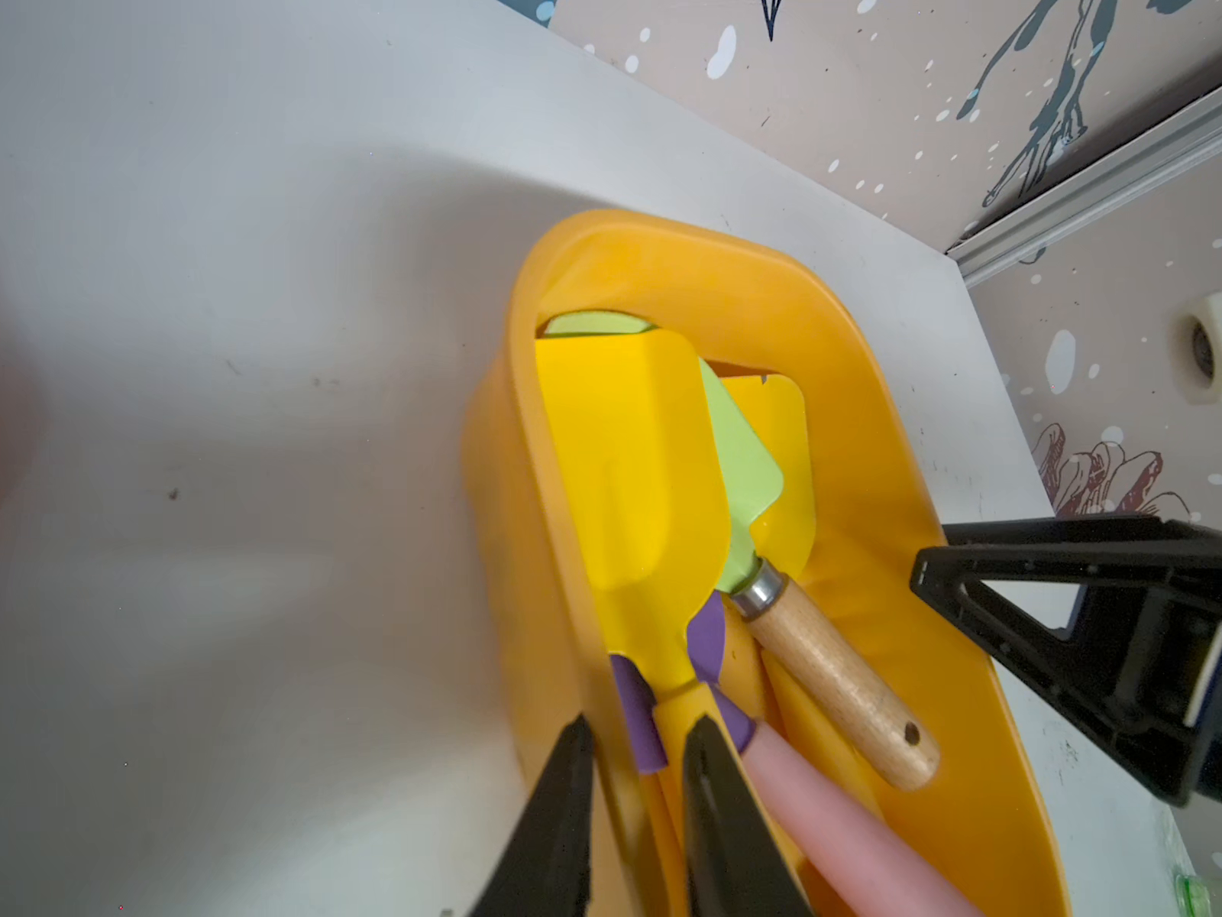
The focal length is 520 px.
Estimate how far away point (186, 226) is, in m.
0.133
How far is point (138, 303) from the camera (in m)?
0.121
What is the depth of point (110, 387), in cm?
11.4
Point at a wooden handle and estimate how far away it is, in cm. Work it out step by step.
Position in the image: (791, 628)
Edge pixels: (824, 712), (871, 668)
Size in pixels = √((871 − 824)² + (712 − 668)²) = 64 px
True size ≈ 2.0 cm
Depth = focal length × true size ÷ size in pixels = 520 × 2.0 ÷ 64 = 16.2 cm
